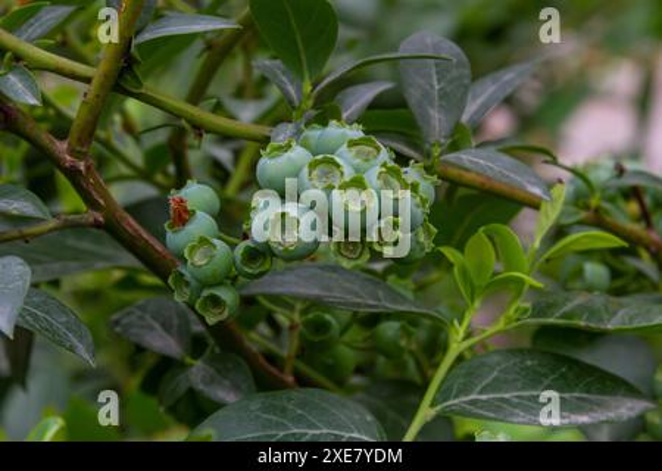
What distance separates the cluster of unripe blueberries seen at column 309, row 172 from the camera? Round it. 35 cm
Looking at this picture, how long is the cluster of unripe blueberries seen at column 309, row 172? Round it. 5 cm
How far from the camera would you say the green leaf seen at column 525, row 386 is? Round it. 39 cm
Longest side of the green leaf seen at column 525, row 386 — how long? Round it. 5 cm
